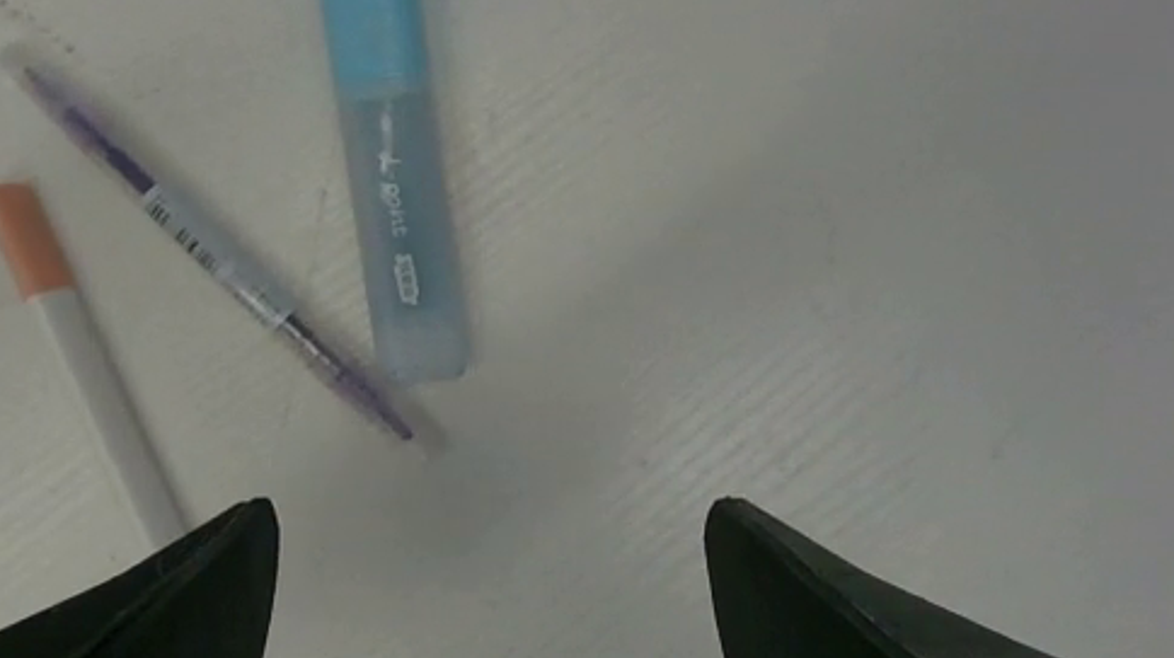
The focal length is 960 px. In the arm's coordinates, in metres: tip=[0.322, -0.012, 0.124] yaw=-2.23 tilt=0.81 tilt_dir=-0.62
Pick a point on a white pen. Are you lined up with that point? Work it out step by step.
White pen: at (105, 388)
Spot straight below the gripper: (507, 416)
Offset right in the image ≈ -0.108 m
Offset up in the image ≈ 0.007 m
Image right, in the arm's axes = (cos(yaw), sin(yaw)) = (cos(-2.23), sin(-2.23)) = (-0.612, -0.790)
Image up, in the arm's axes = (-sin(yaw), cos(yaw)) = (0.790, -0.612)
Move = offset right × image right + offset up × image up = -0.108 × (-0.612, -0.790) + 0.007 × (0.790, -0.612) = (0.072, 0.081) m
Target = tip + move = (0.322, -0.012) + (0.072, 0.081) = (0.394, 0.069) m
Distance to move = √(0.072² + 0.081²) = 0.108 m
Lined up (within 0.02 m)? 0.108 ≥ 0.02, so no
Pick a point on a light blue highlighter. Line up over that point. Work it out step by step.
Light blue highlighter: at (390, 170)
Spot straight below the gripper: (507, 416)
Offset right in the image ≈ -0.031 m
Offset up in the image ≈ 0.066 m
Image right, in the arm's axes = (cos(yaw), sin(yaw)) = (cos(-2.23), sin(-2.23)) = (-0.612, -0.790)
Image up, in the arm's axes = (-sin(yaw), cos(yaw)) = (0.790, -0.612)
Move = offset right × image right + offset up × image up = -0.031 × (-0.612, -0.790) + 0.066 × (0.790, -0.612) = (0.071, -0.016) m
Target = tip + move = (0.322, -0.012) + (0.071, -0.016) = (0.393, -0.028) m
Distance to move = √(0.071² + (-0.016)²) = 0.073 m
Lined up to begin with (within 0.02 m)? 0.073 ≥ 0.02, so no
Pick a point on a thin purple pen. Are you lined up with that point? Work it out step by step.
Thin purple pen: at (202, 243)
Spot straight below the gripper: (507, 416)
Offset right in the image ≈ -0.080 m
Offset up in the image ≈ 0.047 m
Image right, in the arm's axes = (cos(yaw), sin(yaw)) = (cos(-2.23), sin(-2.23)) = (-0.612, -0.790)
Image up, in the arm's axes = (-sin(yaw), cos(yaw)) = (0.790, -0.612)
Move = offset right × image right + offset up × image up = -0.080 × (-0.612, -0.790) + 0.047 × (0.790, -0.612) = (0.086, 0.034) m
Target = tip + move = (0.322, -0.012) + (0.086, 0.034) = (0.408, 0.022) m
Distance to move = √(0.086² + 0.034²) = 0.092 m
Lined up (within 0.02 m)? 0.092 ≥ 0.02, so no
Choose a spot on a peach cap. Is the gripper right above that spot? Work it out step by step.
Peach cap: at (22, 235)
Spot straight below the gripper: (507, 416)
Offset right in the image ≈ -0.127 m
Offset up in the image ≈ 0.047 m
Image right, in the arm's axes = (cos(yaw), sin(yaw)) = (cos(-2.23), sin(-2.23)) = (-0.612, -0.790)
Image up, in the arm's axes = (-sin(yaw), cos(yaw)) = (0.790, -0.612)
Move = offset right × image right + offset up × image up = -0.127 × (-0.612, -0.790) + 0.047 × (0.790, -0.612) = (0.115, 0.072) m
Target = tip + move = (0.322, -0.012) + (0.115, 0.072) = (0.437, 0.060) m
Distance to move = √(0.115² + 0.072²) = 0.136 m
Lined up (within 0.02 m)? 0.136 ≥ 0.02, so no
